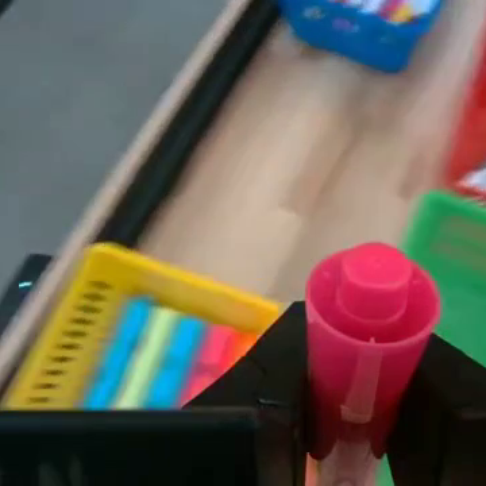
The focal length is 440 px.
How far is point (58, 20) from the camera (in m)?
1.551
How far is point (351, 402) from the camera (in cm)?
6.7
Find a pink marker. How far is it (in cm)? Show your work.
Location: (367, 324)
Endpoints: (308, 352), (424, 348)
Apparent span = sqrt((424 - 308)^2 + (352 - 348)^2) = 116 px
Real span ≈ 1.7 cm
Depth = focal length * real span / apparent span = 440 * 1.7 / 116 = 6.4 cm
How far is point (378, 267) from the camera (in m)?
0.061
